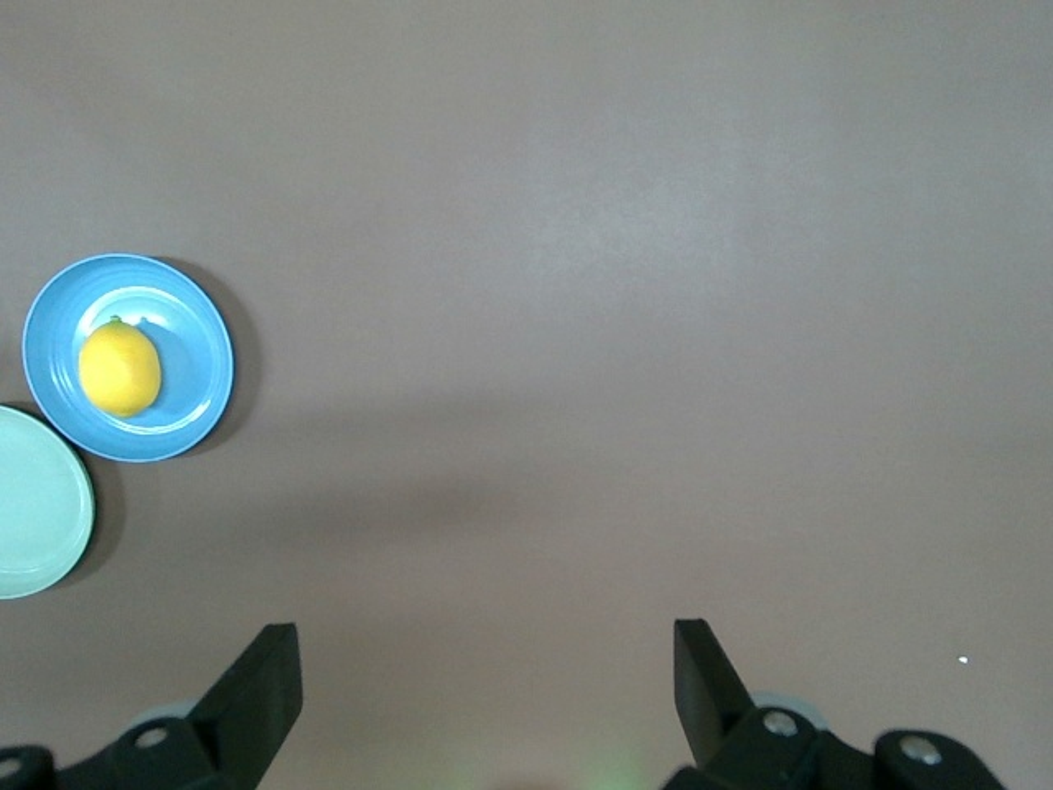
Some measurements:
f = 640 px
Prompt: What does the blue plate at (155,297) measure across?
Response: 19.9cm.

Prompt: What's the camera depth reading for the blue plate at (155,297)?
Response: 60.3cm.

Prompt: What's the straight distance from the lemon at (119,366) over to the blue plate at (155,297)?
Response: 7.9cm.

